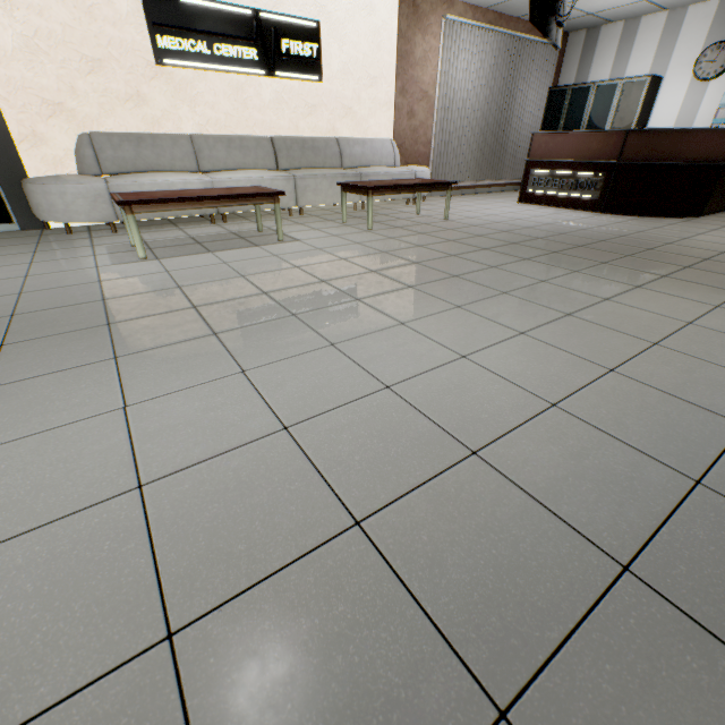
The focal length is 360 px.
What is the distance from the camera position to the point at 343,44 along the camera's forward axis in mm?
5926

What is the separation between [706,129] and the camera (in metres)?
5.05

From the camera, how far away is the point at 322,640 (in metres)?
0.80

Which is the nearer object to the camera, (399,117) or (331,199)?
(331,199)

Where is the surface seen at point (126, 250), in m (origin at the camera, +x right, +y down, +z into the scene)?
(-2.48, -1.17, 3.80)

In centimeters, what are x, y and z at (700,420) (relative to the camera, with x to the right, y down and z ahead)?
(136, 23, 145)

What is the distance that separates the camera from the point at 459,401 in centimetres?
156

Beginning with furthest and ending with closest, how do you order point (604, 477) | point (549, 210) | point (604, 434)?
point (549, 210), point (604, 434), point (604, 477)

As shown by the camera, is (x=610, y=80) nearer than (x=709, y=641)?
No

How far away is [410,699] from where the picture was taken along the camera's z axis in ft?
2.34

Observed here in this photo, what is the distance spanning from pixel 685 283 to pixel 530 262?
1190 millimetres

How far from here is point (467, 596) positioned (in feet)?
2.88

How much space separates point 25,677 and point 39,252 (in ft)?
14.4

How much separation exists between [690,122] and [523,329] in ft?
29.2

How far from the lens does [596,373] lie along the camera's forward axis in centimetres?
176

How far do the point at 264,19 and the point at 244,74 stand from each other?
30.0 inches

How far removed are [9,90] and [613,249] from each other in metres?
7.04

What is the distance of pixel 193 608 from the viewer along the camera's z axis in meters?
0.85

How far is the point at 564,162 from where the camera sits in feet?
20.7

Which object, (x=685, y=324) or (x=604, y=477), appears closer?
(x=604, y=477)

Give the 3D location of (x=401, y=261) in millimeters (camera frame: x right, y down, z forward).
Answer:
(378, -979, 3502)

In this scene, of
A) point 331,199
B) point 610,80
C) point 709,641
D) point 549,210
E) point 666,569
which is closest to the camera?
point 709,641

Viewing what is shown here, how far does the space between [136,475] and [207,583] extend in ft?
1.65
